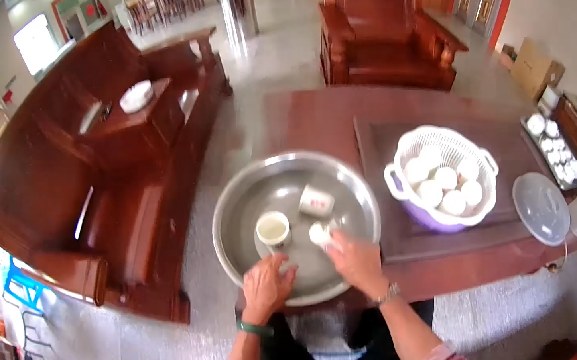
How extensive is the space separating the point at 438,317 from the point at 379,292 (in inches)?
30.33

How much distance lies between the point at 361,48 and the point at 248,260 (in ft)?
4.07

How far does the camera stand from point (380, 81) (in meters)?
1.29

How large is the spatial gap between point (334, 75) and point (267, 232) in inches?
42.80

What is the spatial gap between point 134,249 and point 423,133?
1027mm

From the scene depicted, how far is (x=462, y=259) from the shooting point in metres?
0.47

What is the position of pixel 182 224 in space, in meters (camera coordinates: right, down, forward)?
(-0.518, 0.209, 1.106)

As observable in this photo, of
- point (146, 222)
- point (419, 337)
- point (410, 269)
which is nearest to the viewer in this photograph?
point (419, 337)

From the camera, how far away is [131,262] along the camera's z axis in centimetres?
74.6

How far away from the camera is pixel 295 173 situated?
581mm

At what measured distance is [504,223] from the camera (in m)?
0.49

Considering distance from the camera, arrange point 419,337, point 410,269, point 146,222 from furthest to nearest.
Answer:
1. point 146,222
2. point 410,269
3. point 419,337

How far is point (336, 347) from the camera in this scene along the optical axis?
0.80 metres

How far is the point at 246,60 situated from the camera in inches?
89.58

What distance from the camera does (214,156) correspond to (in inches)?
60.35

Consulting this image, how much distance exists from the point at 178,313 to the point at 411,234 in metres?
1.02

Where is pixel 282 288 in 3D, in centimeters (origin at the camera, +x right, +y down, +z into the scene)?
(-1.3, 18.2, 38.5)

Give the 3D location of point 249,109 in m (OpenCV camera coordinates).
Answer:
(-0.291, -0.506, 1.714)

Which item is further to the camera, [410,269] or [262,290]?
[410,269]

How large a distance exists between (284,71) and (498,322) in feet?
7.83

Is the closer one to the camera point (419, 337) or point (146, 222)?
point (419, 337)

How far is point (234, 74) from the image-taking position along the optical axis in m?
2.11
